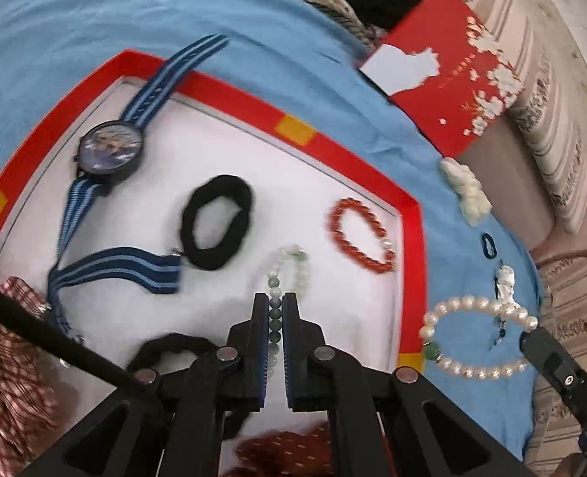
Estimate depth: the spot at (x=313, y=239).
17.2 cm
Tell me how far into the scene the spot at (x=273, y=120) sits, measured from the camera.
16.7 cm
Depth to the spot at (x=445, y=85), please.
32.5 cm
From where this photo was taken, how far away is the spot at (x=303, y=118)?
21.7 cm
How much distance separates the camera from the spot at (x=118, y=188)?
11.6 cm
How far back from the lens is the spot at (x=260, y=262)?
14.6 cm
